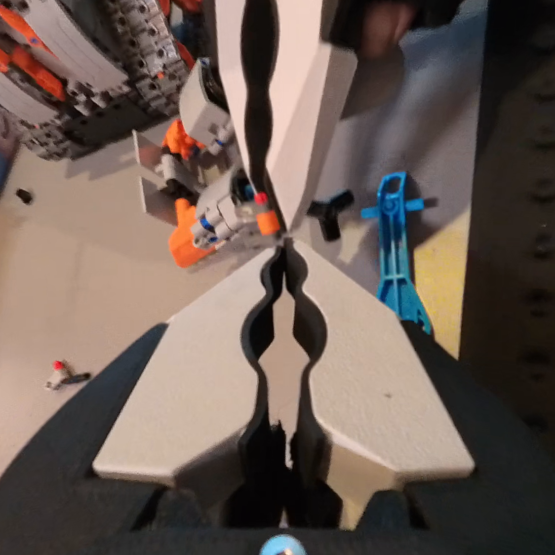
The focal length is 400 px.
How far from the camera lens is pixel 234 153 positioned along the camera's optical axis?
0.838 feet

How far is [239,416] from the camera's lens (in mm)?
72

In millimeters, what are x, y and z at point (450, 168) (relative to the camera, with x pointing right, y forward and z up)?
(82, 186, 51)

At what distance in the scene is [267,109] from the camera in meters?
0.151

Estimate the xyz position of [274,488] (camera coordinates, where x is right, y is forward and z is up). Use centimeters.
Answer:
(-0.1, 15.4, -8.2)

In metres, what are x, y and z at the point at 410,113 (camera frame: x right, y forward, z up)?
(0.069, 0.205, 0.084)

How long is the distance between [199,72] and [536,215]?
18.3 centimetres

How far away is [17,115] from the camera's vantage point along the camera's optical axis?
272 millimetres

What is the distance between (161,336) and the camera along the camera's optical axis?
0.091 metres

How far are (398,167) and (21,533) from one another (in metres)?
0.195

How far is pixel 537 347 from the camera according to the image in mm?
134

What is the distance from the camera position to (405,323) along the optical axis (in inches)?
3.69

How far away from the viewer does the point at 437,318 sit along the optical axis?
0.170 meters

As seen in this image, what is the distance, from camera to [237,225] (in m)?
0.184
